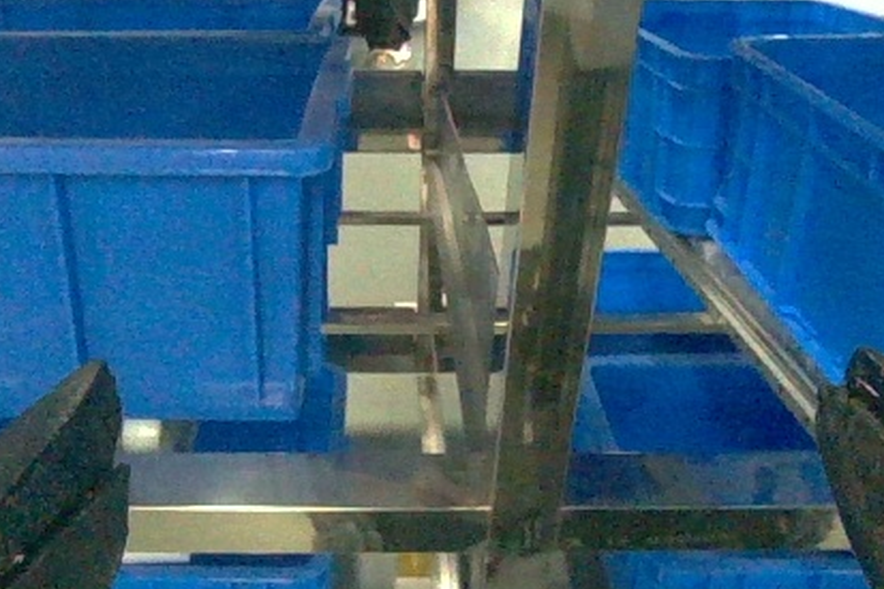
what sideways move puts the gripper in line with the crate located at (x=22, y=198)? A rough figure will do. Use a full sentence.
The left/right gap between the gripper fingers and the crate located at (x=22, y=198) measures 21cm left.

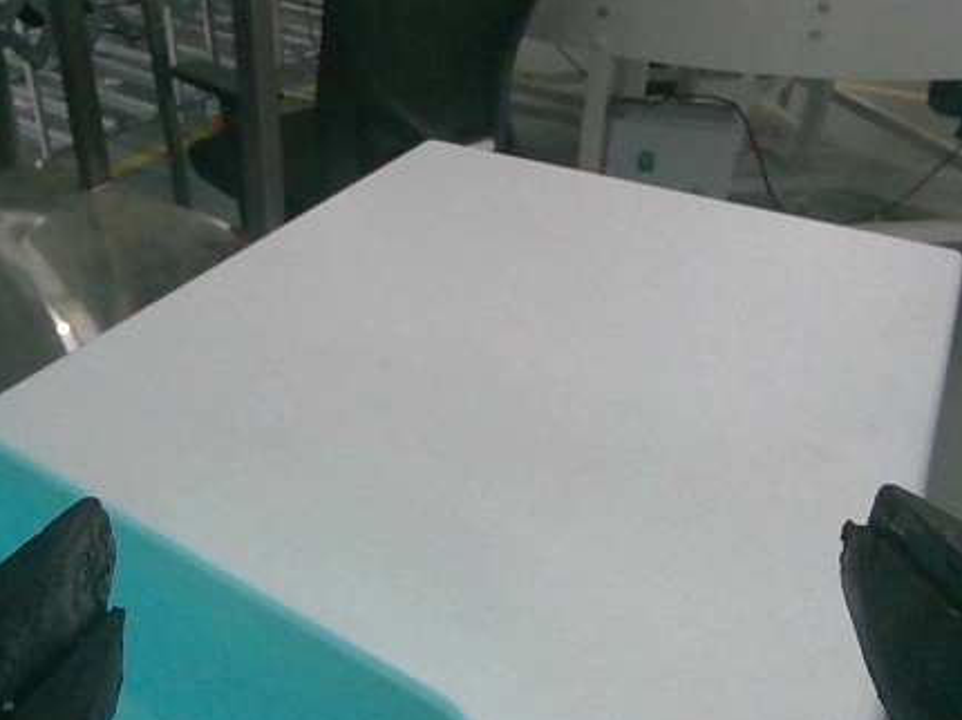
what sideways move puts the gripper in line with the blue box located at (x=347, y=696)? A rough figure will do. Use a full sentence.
The left/right gap between the gripper fingers and the blue box located at (x=347, y=696) measures 3cm left.

